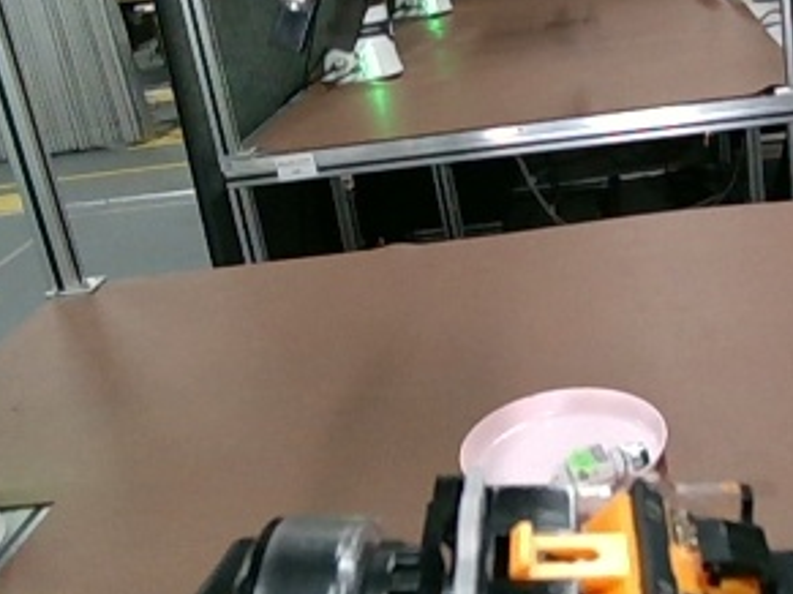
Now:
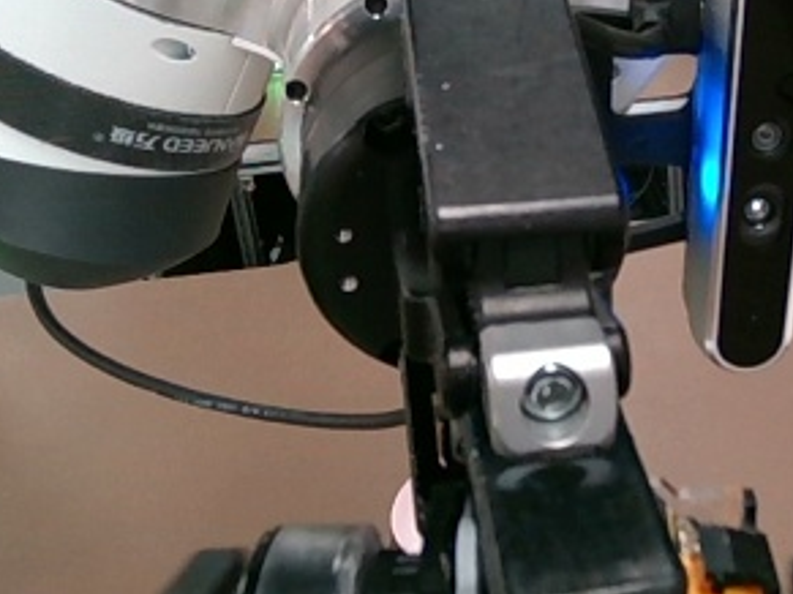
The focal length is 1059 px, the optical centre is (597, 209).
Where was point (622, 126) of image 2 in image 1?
moved
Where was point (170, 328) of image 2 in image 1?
[275, 304]
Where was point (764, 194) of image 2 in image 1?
moved
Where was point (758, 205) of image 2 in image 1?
moved
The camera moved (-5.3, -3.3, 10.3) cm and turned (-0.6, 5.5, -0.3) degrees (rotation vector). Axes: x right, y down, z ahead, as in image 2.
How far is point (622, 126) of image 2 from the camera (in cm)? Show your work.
In image 1: it moved, so can't triangulate
Estimated depth ≈ 24.6 cm
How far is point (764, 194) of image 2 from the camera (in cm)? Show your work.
In image 1: it moved, so can't triangulate
Estimated depth ≈ 23.3 cm
